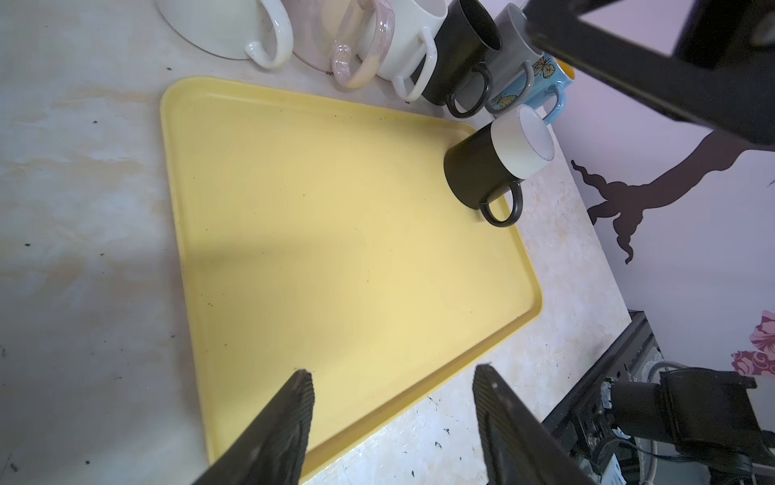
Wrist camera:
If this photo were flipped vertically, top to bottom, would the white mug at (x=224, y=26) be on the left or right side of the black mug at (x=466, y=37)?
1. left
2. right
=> 1
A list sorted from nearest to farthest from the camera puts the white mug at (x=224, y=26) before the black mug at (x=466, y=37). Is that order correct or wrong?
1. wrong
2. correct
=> 2
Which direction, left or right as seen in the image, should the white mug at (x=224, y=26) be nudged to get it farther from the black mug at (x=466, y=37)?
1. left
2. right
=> 1
